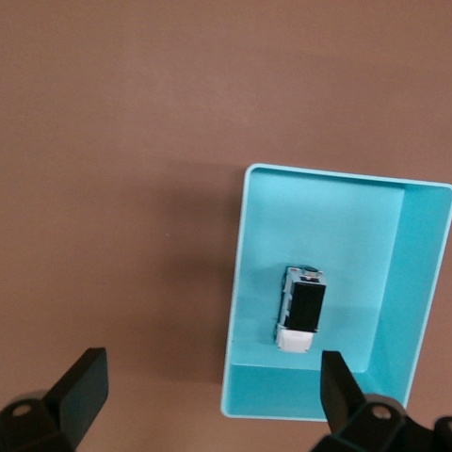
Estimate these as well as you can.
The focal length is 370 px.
(1) To line the hand up with the turquoise bin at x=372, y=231, how far left or right, and how far up or down?
A. 0.202 m right, 0.013 m up
B. 0.202 m left, 0.013 m up
Solution: A
(2) Given the gripper's current pointing direction, how far ahead of the fingertips is the turquoise bin?
A. 0.214 m
B. 0.361 m
C. 0.608 m
D. 1.026 m
Solution: B
